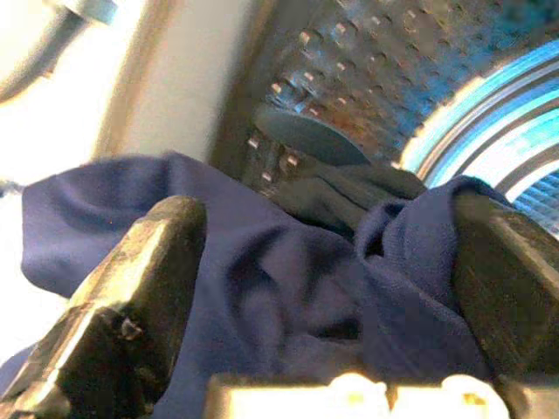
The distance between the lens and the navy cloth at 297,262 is 13.1 cm.
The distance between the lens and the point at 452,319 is 8.5 cm.
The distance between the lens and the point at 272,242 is 13.3 cm.
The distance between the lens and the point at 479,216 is 7.9 cm.
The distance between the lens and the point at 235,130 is 29.7 cm.
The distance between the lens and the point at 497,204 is 7.9 cm.
